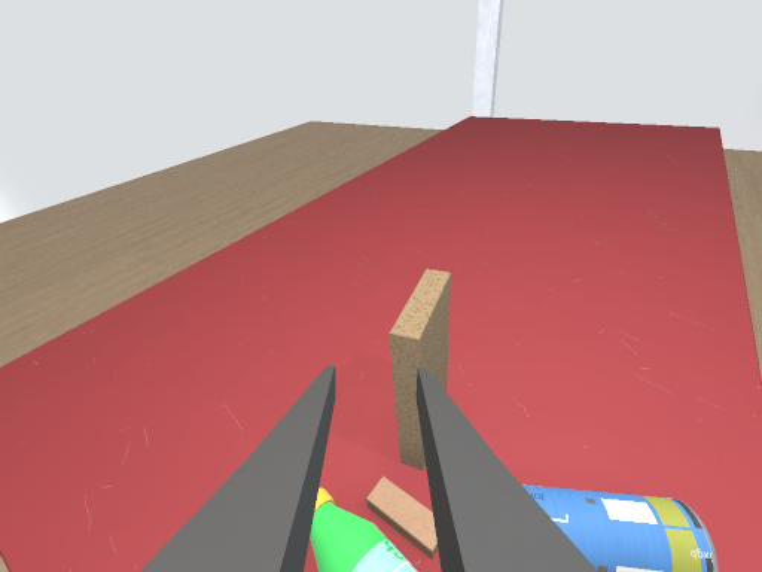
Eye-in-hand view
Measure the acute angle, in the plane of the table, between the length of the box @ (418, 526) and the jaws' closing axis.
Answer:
about 38 degrees
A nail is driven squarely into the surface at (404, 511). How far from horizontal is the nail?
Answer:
about 90 degrees
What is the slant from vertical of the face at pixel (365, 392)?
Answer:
about 90 degrees
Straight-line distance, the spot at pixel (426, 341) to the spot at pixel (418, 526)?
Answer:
about 14.4 cm
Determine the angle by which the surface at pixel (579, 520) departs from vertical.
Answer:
about 82 degrees
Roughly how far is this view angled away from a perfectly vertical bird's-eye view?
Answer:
about 55 degrees
